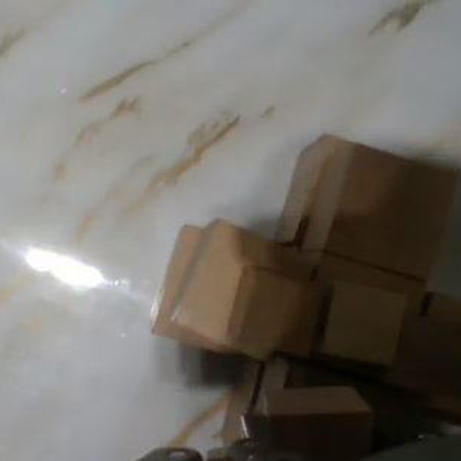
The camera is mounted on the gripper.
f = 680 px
(1) Measure the width of the small tan block at (365, 314) from the image. (in cm) Digits only.
Solution: 3.0
(2) depth from camera for the small tan block at (365, 314)
(in cm) Digits only.
Solution: 27.3
